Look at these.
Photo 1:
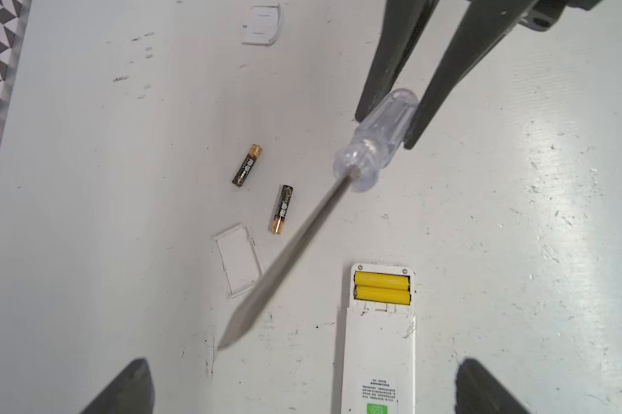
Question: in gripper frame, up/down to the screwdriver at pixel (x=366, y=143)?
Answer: up 0.9 inches

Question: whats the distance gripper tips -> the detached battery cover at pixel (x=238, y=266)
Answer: around 10.9 inches

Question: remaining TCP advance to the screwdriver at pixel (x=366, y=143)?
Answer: around 2.8 inches

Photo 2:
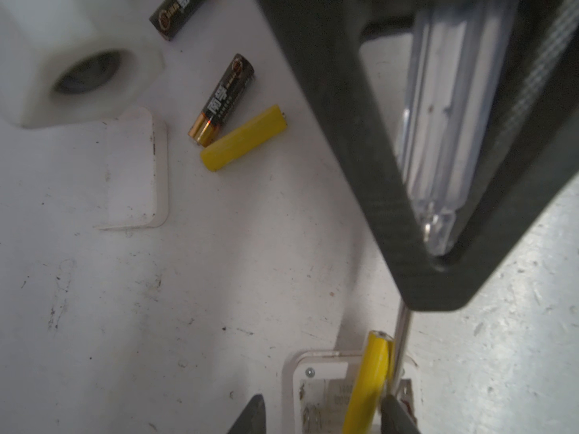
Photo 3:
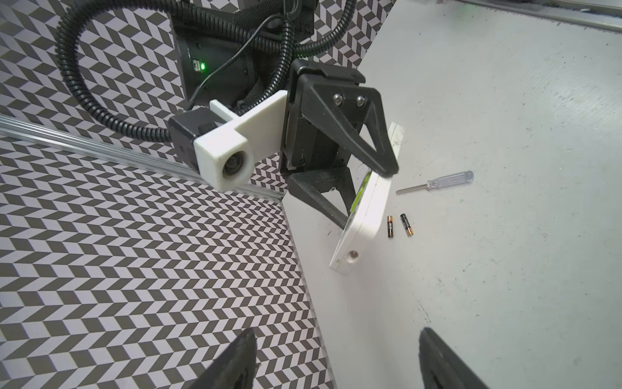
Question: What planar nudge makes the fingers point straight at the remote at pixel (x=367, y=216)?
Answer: right 0.9 inches, up 1.1 inches

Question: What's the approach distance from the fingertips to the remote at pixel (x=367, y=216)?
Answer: around 1.9 inches

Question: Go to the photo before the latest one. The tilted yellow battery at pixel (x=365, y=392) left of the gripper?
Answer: nope

